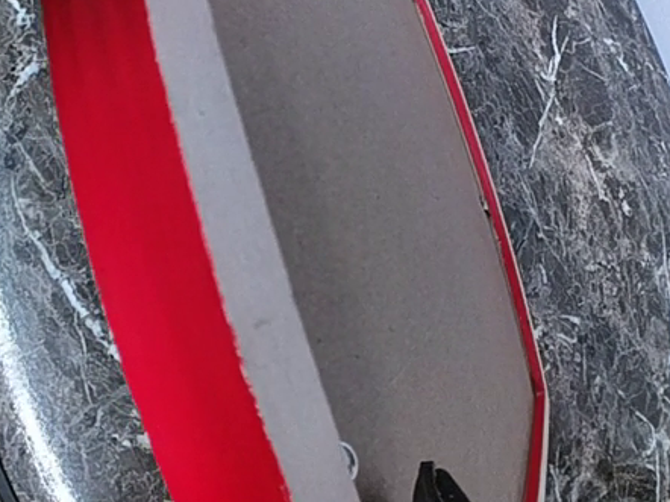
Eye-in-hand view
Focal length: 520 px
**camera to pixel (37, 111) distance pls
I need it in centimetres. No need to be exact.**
It's about 27 cm away.

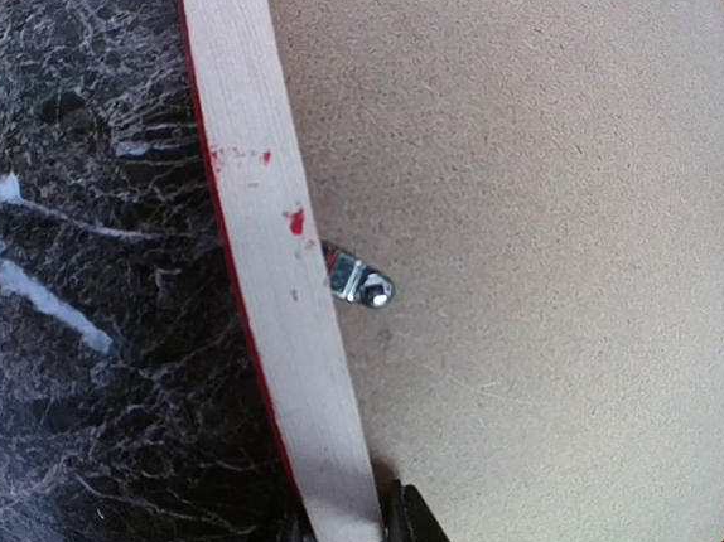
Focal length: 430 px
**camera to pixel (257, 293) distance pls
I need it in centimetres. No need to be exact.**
It's about 8 cm away.

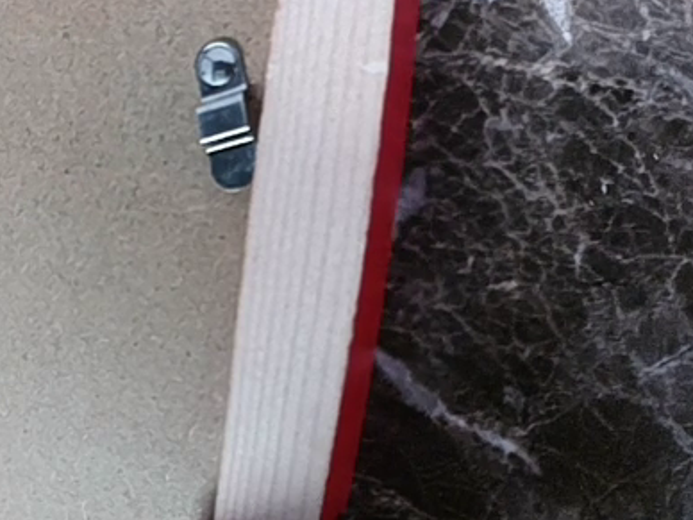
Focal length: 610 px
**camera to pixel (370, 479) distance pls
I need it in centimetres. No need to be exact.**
It's about 10 cm away.

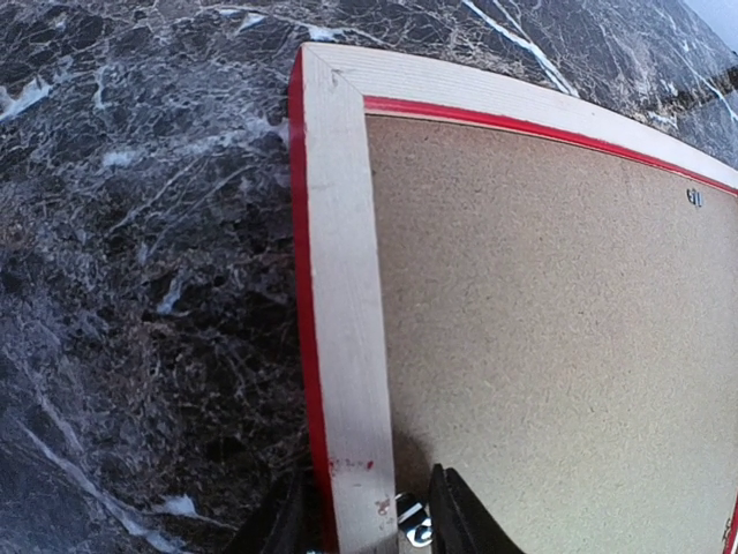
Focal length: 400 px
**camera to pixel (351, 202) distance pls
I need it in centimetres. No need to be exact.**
It's about 9 cm away.

